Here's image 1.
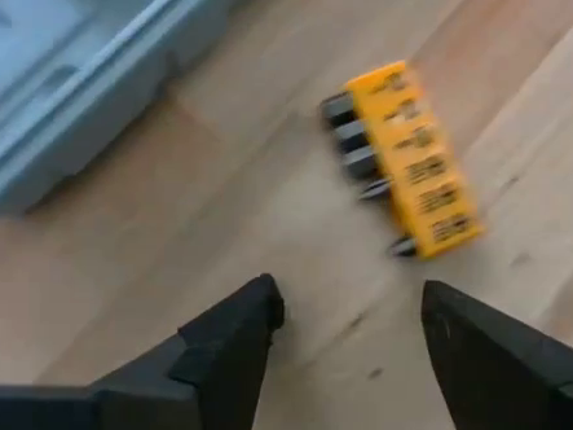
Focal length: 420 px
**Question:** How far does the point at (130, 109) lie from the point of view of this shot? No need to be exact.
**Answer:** 4 inches

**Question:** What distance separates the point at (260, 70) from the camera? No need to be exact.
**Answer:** 5 inches

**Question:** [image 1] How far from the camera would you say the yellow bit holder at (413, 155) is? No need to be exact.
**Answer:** 4 inches

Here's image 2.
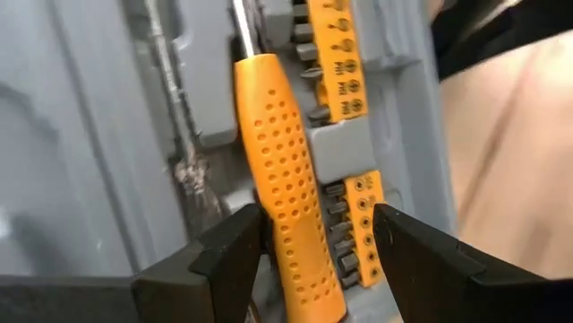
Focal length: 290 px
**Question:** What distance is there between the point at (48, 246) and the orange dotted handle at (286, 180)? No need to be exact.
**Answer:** 3 inches

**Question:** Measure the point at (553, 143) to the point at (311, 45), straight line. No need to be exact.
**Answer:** 7 inches

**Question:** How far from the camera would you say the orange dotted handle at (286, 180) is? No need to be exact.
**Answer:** 4 inches

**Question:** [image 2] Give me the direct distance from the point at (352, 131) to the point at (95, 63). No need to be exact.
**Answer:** 3 inches

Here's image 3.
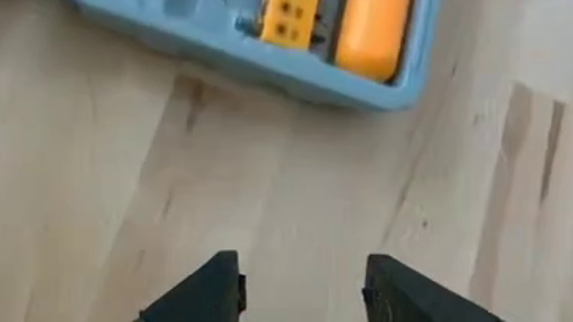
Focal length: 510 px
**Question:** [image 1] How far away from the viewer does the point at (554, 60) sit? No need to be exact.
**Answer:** 5 inches

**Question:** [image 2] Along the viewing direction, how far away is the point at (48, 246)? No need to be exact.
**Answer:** 3 inches

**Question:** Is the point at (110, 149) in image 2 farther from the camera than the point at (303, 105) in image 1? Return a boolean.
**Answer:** false

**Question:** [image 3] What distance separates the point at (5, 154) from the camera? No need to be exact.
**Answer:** 6 inches

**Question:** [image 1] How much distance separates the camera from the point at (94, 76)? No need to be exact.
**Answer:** 4 inches

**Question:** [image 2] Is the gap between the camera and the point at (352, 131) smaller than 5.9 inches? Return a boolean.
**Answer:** true

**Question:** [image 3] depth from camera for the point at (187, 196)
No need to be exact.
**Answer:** 6 inches

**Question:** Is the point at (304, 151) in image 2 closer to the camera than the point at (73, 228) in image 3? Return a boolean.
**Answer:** true

